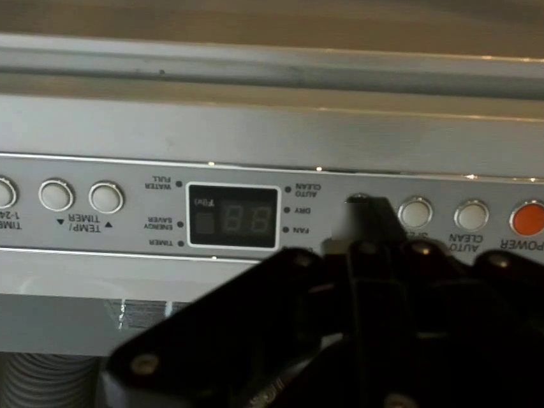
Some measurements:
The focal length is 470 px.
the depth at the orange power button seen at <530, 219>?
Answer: ~0.212 m
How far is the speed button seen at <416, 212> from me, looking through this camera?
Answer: ~0.213 m
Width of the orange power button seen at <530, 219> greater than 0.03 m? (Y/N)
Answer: N
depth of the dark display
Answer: ~0.214 m
